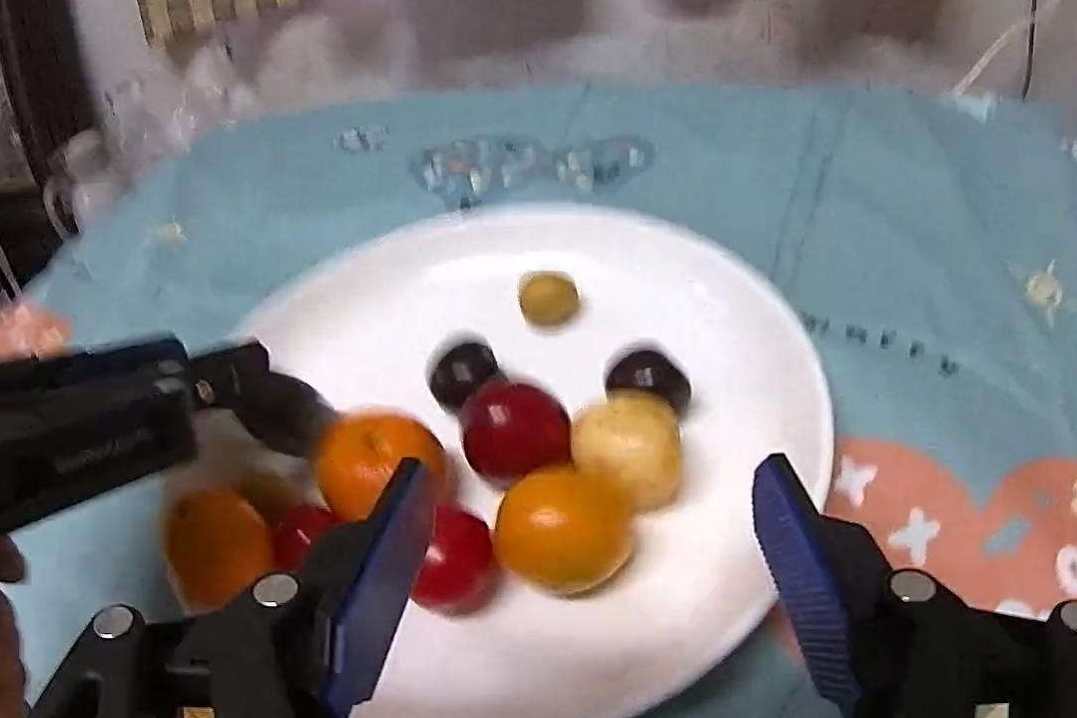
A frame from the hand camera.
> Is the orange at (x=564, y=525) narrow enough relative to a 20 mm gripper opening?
no
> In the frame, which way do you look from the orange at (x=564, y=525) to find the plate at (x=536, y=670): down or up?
down
